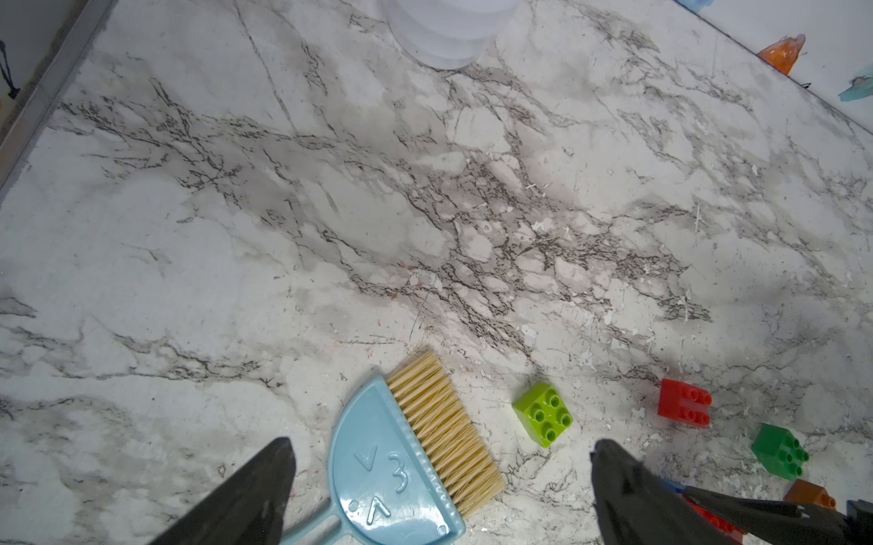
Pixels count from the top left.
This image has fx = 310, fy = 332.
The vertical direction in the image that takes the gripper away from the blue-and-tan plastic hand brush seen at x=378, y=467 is up.
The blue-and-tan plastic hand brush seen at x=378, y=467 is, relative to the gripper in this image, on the left.
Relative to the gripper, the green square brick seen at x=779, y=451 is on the right.
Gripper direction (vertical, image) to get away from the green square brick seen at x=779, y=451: up.
